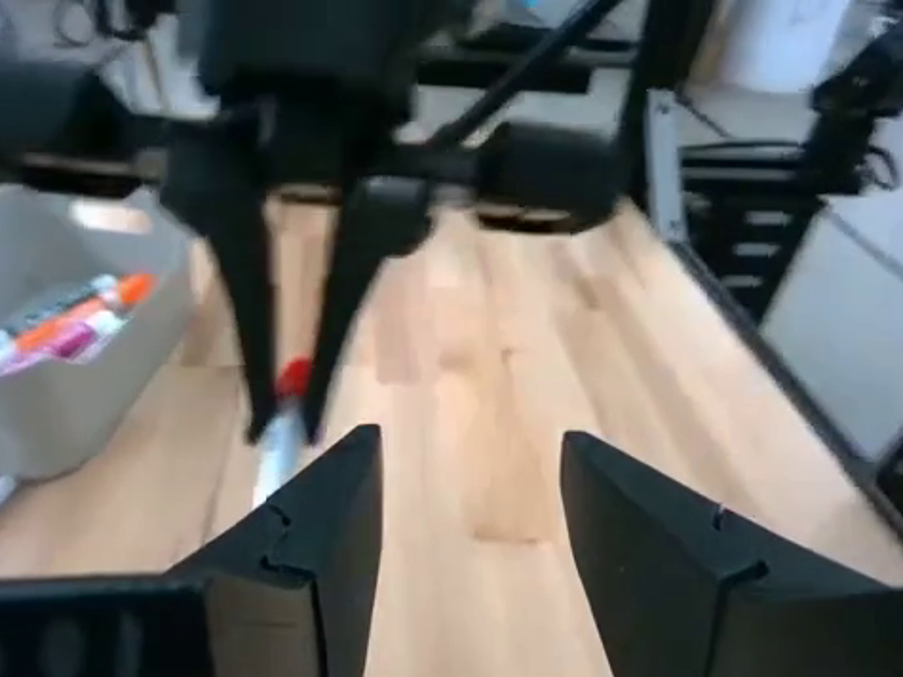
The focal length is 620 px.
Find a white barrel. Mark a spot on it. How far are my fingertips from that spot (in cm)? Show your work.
Where the fingertips would meet: at (480, 455), depth ≈ 11.0 cm
White barrel: at (784, 31), depth ≈ 319.3 cm
Forward = object depth − fingertip depth = 319.3 − 11.0 = 308.3 cm
Right of the fingertips ≈ 187.9 cm
Down from the fingertips ≈ -167.7 cm
Distance = √(forward² + right² + down²) = √(308.3² + 187.9² + (-167.7)²) = 398.1 cm
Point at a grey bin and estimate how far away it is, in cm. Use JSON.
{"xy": [35, 419], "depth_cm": 30.9}
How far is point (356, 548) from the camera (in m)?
0.080
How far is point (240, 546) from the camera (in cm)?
6.4
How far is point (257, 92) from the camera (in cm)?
16.6
